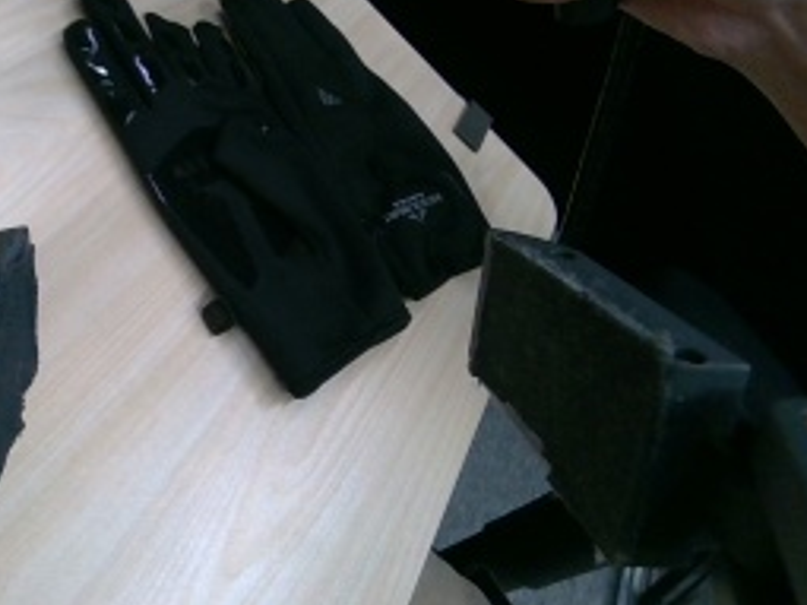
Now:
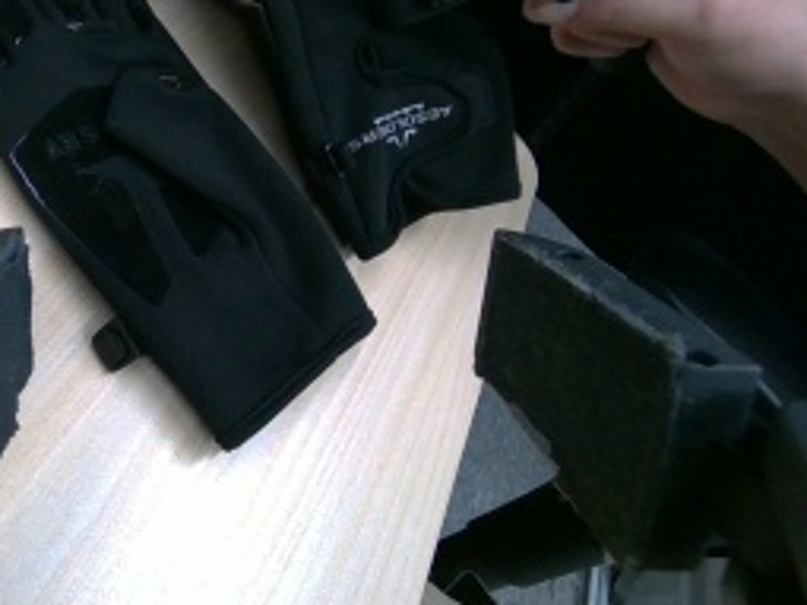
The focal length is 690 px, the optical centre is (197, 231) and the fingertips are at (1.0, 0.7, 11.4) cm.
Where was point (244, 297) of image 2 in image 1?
[312, 290]
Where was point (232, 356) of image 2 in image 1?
[303, 330]
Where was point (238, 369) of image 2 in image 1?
[307, 340]
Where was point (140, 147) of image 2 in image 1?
[238, 174]
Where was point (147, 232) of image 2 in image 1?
[242, 237]
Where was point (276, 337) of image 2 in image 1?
[335, 320]
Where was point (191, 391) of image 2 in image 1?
[271, 354]
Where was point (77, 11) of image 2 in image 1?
[195, 70]
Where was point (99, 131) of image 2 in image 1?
[210, 161]
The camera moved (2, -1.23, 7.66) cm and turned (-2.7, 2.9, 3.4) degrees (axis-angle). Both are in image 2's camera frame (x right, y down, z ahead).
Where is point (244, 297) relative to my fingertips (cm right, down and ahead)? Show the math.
Match in image 1: (312, 290)
Lens distortion: small
Corrected for the turn = (312, 290) rotated by (2.7, -2.9, -3.4) degrees = (278, 251)
Shift in y = 251 − 297 = -46 px
Pixels from centre = 251 − 231 = 20 px
Depth = (focal length × move down − pixels from centre × move ahead) / shift = (690 × (-1.23) − 20 × 7.66) / (-46) = (-848.7 − 153.2) / (-46) = -1001.9 / (-46) = 21.8 cm
Right of the camera = (x − centre x) × depth / focal length = (244 − 197) × 21.8 / 690 = 1.5 cm
Down from the camera = (y − centre y) × depth / focal length = (297 − 231) × 21.8 / 690 = 2.1 cm
From the fingertips = (right, down, depth) − fingertips = (1.5, 2.1, 21.8) − (1.0, 0.7, 11.4) = (0.5, 1.4, 10.4) cm
Between the fingers? no
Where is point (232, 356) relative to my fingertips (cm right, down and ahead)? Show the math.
Match in image 1: (303, 330)
Lens distortion: small
Corrected for the turn = (303, 330) rotated by (2.7, -2.9, -3.4) degrees = (272, 291)
Shift in y = 291 − 356 = -65 px
Pixels from centre = 291 − 231 = 60 px
Depth = (focal length × move down − pixels from centre × move ahead) / shift = (690 × (-1.23) − 60 × 7.66) / (-65) = (-848.7 − 459.6) / (-65) = -1308.3 / (-65) = 20.1 cm
Right of the camera = (x − centre x) × depth / focal length = (232 − 197) × 20.1 / 690 = 1.0 cm
Down from the camera = (y − centre y) × depth / focal length = (356 − 231) × 20.1 / 690 = 3.6 cm
From the fingertips = (right, down, depth) − fingertips = (1.0, 3.6, 20.1) − (1.0, 0.7, 11.4) = (0.0, 2.9, 8.7) cm
Between the fingers? no
